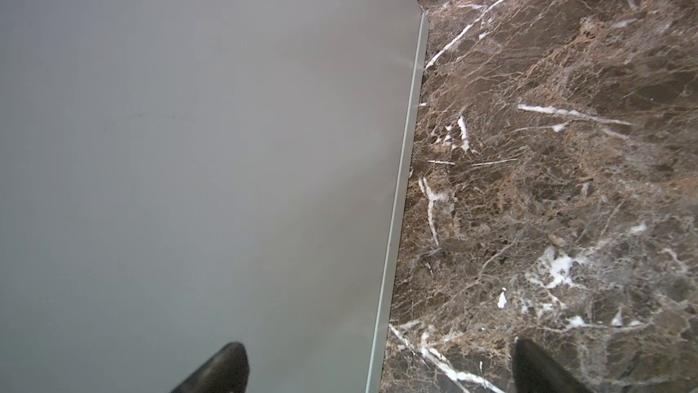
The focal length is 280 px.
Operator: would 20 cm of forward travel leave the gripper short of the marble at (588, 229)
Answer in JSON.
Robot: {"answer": false}
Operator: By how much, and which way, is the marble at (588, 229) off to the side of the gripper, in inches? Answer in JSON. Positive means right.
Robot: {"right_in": 6.2}
